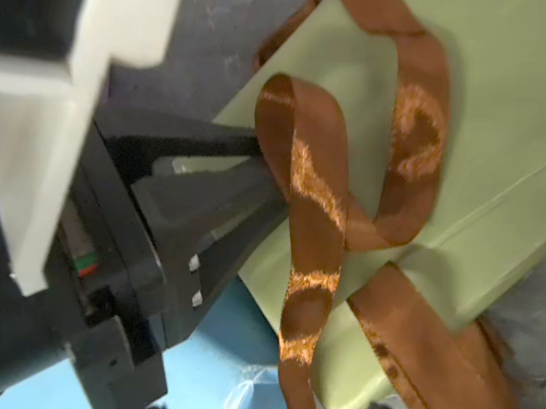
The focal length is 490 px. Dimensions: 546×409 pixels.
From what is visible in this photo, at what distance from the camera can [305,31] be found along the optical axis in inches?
8.38

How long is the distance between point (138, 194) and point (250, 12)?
0.195 m

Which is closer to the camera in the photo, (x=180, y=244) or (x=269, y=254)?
(x=180, y=244)

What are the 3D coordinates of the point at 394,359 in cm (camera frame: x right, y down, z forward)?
(4.0, 4.7, 16.8)

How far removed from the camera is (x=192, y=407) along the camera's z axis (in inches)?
7.85

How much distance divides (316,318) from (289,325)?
0.010 metres

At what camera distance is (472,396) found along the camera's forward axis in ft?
0.557

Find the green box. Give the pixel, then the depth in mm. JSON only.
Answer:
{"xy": [543, 76], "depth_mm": 170}

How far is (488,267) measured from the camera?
17.1 cm

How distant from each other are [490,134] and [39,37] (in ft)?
0.486

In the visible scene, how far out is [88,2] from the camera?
0.095 metres

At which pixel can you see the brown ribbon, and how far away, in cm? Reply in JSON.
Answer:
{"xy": [316, 189], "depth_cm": 16.4}

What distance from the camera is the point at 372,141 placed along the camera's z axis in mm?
193

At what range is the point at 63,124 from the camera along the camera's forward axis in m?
0.104

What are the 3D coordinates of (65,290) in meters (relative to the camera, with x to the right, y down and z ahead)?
(-0.054, 0.020, 0.128)

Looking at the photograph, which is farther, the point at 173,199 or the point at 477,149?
the point at 477,149

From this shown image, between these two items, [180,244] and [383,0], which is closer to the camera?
[180,244]

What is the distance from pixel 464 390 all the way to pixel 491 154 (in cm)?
7.5

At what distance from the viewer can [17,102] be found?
11.1 cm
